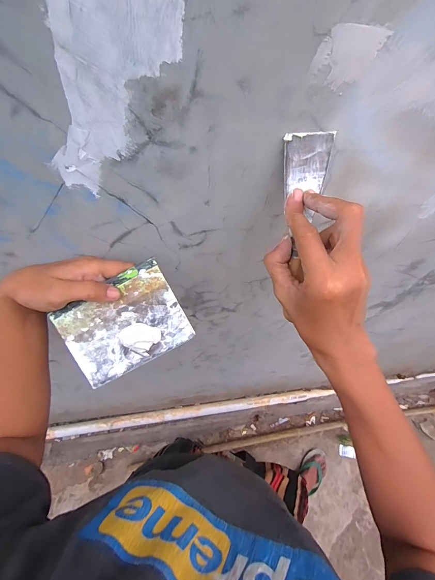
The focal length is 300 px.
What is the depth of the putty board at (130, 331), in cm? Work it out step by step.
Edges: (70, 354), (174, 296)
Real size ≈ 11.7 cm
Size in the image = √((174 − 70)² + (354 − 296)²) = 119 px
Distance from the camera = focal length × real size / size in the image = 300 × 11.7 / 119 = 29.5 cm
